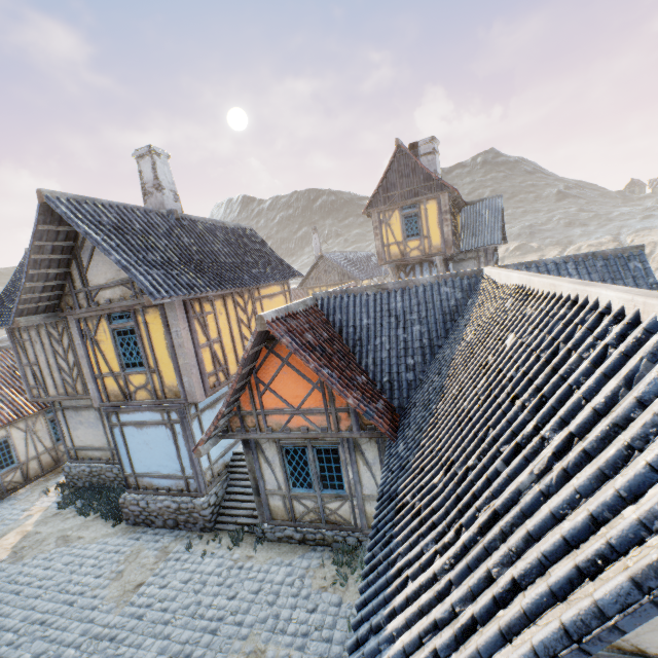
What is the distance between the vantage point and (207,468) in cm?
1019

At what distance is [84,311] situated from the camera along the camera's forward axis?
383 inches

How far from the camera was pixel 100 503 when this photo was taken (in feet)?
39.3

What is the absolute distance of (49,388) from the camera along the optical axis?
40.4 feet

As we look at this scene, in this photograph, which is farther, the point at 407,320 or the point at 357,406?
the point at 407,320

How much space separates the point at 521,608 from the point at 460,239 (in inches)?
857

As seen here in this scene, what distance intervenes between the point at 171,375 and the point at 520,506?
9308 millimetres

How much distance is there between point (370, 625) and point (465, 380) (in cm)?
305

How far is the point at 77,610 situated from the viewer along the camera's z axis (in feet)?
26.2

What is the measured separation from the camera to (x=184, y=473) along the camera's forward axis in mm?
9969

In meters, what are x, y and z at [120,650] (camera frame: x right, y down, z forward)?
(-4.36, 6.73, 6.89)

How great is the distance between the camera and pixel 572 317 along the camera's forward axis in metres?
3.00

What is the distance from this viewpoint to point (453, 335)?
7285mm

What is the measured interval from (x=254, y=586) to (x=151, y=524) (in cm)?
467

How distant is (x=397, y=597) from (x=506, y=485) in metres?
1.52

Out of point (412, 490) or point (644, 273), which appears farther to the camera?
point (644, 273)

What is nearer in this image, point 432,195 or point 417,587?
point 417,587

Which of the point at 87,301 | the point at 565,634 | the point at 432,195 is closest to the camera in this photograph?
the point at 565,634

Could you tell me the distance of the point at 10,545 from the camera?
35.3 ft

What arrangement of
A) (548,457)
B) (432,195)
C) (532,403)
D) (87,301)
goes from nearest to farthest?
(548,457)
(532,403)
(87,301)
(432,195)

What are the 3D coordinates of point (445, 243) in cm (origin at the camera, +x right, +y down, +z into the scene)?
(609, -448, 1717)

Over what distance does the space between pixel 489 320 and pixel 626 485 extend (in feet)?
13.0

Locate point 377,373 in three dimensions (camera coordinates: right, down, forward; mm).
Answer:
(1168, 1069, 7867)
